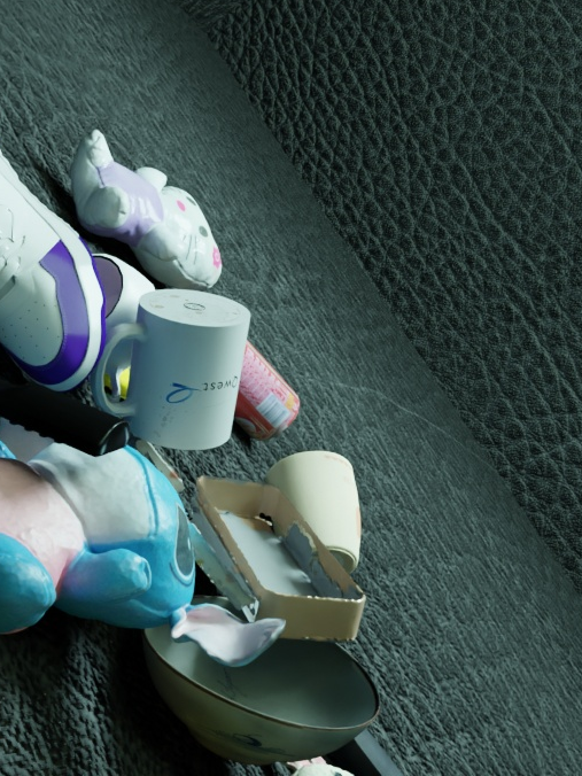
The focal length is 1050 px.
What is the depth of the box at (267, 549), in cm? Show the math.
Opposite edges: (210, 477), (333, 642)
Physical span ≈ 14.6 cm
Apparent span = √((333 − 210)² + (642 − 477)²) = 206 px
Distance from the camera = focal length × physical span ÷ apparent span = 1050 × 14.6 ÷ 206 = 74.4 cm
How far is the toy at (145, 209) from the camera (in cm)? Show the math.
Opposite edges: (71, 162), (222, 270)
Physical span ≈ 20.0 cm
Apparent span = √((222 − 71)² + (270 − 162)²) = 186 px
Distance from the camera = focal length × physical span ÷ apparent span = 1050 × 20.0 ÷ 186 = 112.9 cm
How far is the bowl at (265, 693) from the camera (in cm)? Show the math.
Opposite edges: (149, 675), (379, 699)
Physical span ≈ 14.2 cm
Apparent span = √((379 − 149)² + (699 − 675)²) = 231 px
Distance from the camera = focal length × physical span ÷ apparent span = 1050 × 14.2 ÷ 231 = 64.5 cm
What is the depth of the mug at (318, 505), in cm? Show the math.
Opposite edges: (268, 469), (357, 567)
Physical span ≈ 12.5 cm
Apparent span = √((357 − 268)² + (567 − 469)²) = 132 px
Distance from the camera = focal length × physical span ÷ apparent span = 1050 × 12.5 ÷ 132 = 99.4 cm
